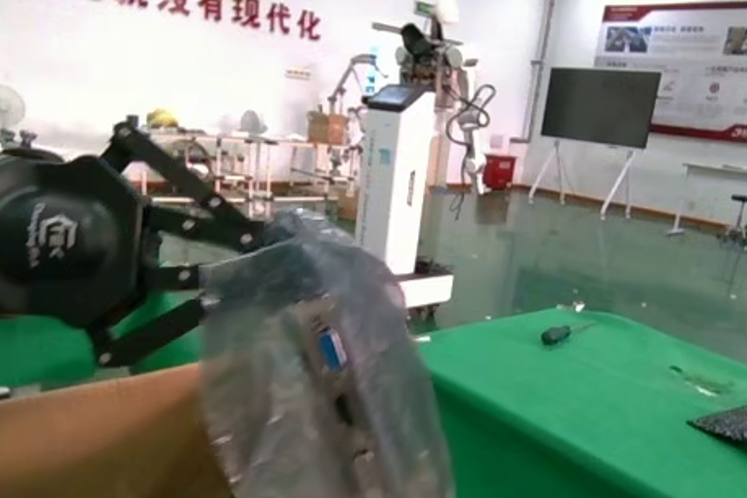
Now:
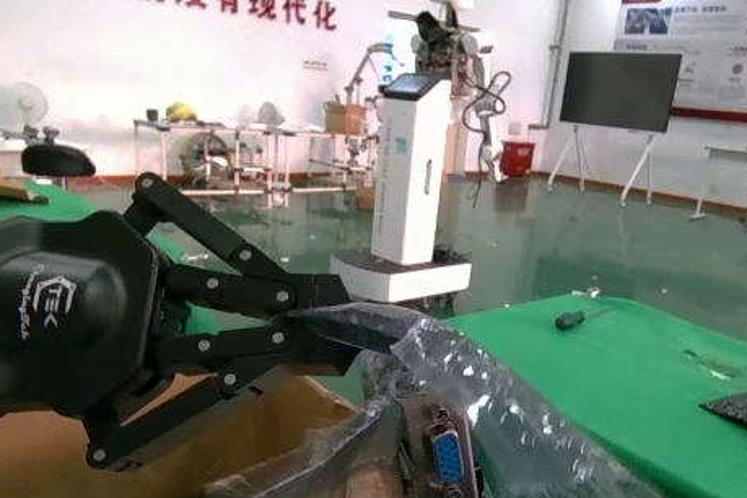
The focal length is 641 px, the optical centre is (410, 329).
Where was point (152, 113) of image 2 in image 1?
[132, 118]
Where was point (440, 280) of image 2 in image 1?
[422, 292]
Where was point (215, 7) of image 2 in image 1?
[198, 14]
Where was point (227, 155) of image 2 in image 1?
[208, 162]
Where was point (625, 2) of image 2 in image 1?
[606, 20]
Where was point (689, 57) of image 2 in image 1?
[668, 76]
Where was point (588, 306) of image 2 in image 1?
[573, 321]
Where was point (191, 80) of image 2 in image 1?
[172, 87]
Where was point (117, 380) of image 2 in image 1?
moved
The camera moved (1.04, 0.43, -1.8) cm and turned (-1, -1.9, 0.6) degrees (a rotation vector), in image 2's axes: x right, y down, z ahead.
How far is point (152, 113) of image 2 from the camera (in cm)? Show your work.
In image 1: (132, 118)
Lens distortion: small
With the camera's turn undone = (132, 118) rotated by (1, 1.9, -0.6) degrees = (153, 111)
Shift in y = 111 − 113 = -2 px, too small to triangulate
Estimated depth ≈ 525.3 cm
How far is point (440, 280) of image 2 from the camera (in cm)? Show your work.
In image 1: (422, 292)
Lens distortion: small
With the camera's turn undone = (422, 292) rotated by (1, 1.9, -0.6) degrees = (443, 280)
Shift in x = 443 − 440 = 3 px, too small to triangulate
Estimated depth ≈ 333.3 cm
